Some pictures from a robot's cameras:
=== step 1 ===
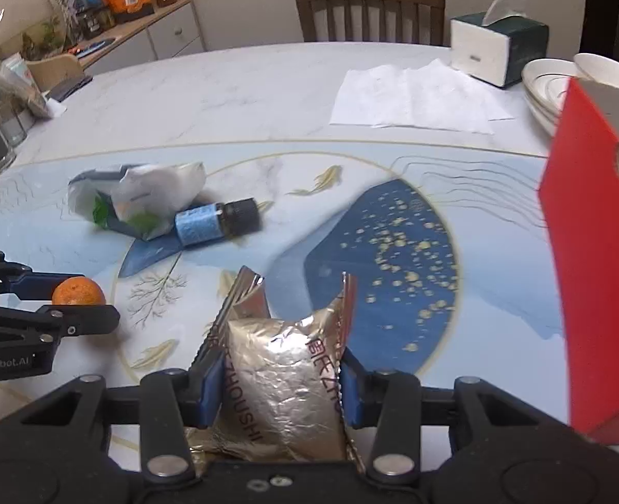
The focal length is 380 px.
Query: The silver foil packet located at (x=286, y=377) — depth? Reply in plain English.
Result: I'd say 119mm.
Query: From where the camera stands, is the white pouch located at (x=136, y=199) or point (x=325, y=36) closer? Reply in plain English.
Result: That's the white pouch located at (x=136, y=199).
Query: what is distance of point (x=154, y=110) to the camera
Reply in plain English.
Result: Somewhere near 467mm.
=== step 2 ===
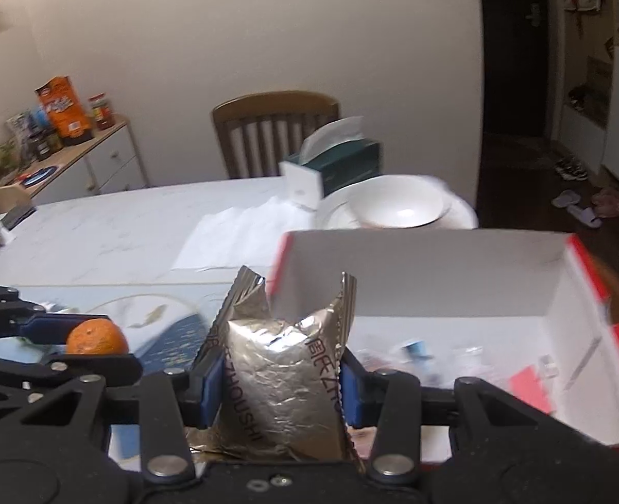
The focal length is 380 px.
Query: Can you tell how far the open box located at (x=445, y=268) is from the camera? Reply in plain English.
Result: Roughly 354mm.
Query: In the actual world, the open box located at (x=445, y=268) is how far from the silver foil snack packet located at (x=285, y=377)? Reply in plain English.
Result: The distance is about 276mm.
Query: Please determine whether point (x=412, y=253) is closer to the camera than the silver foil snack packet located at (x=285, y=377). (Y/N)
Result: N
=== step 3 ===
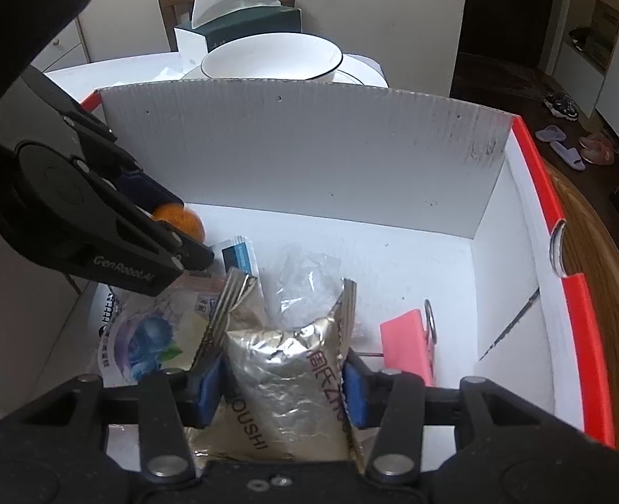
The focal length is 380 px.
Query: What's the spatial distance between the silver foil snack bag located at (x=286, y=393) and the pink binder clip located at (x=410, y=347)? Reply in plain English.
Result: ~93mm
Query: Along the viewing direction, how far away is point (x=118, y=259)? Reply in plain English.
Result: Close to 123mm.
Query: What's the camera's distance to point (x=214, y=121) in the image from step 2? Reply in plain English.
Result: Estimated at 1264mm.
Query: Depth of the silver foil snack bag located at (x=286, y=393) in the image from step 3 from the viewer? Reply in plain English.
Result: 120mm, roughly.
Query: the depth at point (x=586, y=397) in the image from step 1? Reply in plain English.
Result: Estimated at 150mm.
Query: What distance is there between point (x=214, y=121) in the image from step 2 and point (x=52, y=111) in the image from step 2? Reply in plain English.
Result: Roughly 615mm.
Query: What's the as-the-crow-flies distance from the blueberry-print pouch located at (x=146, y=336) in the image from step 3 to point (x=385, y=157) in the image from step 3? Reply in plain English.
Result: I get 174mm.
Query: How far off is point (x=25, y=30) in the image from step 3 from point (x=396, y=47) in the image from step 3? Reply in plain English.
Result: approx 1231mm
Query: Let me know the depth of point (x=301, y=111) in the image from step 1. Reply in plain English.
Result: I'd say 403mm.
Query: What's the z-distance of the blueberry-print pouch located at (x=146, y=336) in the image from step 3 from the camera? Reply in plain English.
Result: 161mm or so.
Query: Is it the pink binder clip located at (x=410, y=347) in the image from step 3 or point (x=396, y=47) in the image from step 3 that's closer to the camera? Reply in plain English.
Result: I'd say the pink binder clip located at (x=410, y=347) in the image from step 3.
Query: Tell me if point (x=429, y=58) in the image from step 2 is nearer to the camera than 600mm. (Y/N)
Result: N
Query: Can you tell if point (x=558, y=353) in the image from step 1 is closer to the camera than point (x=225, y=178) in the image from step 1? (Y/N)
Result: Y
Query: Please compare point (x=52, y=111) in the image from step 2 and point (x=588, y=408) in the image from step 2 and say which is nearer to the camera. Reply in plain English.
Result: That would be point (x=588, y=408) in the image from step 2.
